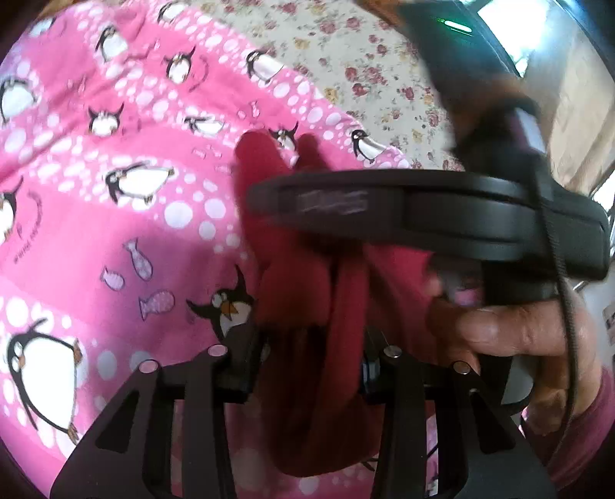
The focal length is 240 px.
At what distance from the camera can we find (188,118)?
22.0 centimetres

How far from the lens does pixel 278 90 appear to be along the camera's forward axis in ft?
0.850

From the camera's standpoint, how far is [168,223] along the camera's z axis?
12.7 centimetres

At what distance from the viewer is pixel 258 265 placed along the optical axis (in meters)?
0.152

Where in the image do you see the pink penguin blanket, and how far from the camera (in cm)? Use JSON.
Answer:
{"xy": [115, 211], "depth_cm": 10.8}

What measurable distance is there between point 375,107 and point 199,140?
274 mm

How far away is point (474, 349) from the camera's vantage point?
0.251ft

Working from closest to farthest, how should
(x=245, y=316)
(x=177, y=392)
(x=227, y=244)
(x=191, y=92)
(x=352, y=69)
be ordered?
1. (x=177, y=392)
2. (x=245, y=316)
3. (x=227, y=244)
4. (x=191, y=92)
5. (x=352, y=69)

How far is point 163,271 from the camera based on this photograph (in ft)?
0.368

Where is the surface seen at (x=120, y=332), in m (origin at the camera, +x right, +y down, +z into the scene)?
(-0.084, 0.037, 0.080)

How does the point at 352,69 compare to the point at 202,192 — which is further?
the point at 352,69

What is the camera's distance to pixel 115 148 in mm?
141

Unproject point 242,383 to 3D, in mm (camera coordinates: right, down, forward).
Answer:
(-19, 41, 63)

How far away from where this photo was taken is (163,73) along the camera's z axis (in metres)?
0.197

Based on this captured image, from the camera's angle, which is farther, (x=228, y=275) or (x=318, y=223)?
(x=228, y=275)

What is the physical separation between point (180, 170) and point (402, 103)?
0.368 meters

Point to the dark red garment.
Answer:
(327, 307)

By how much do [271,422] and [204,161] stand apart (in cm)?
20.2

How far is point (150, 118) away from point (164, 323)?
218mm
